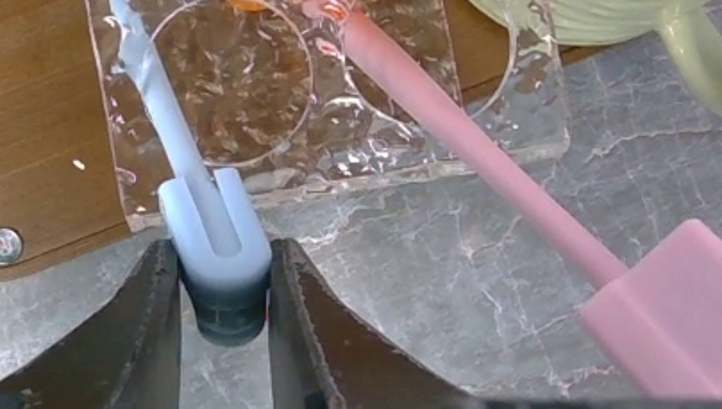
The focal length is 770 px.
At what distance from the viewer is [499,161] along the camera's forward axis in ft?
0.488

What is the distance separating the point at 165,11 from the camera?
164mm

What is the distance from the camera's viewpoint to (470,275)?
0.284 metres

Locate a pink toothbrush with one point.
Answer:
(556, 217)

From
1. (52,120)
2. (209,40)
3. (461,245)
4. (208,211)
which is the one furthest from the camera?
(461,245)

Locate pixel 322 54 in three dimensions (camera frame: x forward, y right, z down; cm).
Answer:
(17.2, -0.9, -3.3)

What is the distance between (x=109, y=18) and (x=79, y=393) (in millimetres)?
109

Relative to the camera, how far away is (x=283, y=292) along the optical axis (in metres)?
0.113

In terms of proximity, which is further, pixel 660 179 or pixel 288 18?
pixel 660 179

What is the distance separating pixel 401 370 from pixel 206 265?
5.4 cm

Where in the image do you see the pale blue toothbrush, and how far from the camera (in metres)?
(147, 75), 0.157 metres

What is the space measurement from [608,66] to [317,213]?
0.383 feet

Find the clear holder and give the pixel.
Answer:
(268, 95)

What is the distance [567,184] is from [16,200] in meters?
0.190

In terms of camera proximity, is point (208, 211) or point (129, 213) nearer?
point (208, 211)

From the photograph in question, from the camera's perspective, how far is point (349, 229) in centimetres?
27.8

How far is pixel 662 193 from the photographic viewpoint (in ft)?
0.966

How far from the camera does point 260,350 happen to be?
273 mm

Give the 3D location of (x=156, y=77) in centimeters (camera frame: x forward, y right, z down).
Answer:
(15.5, -4.3, -2.6)

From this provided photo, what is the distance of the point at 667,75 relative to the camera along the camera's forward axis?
294 millimetres
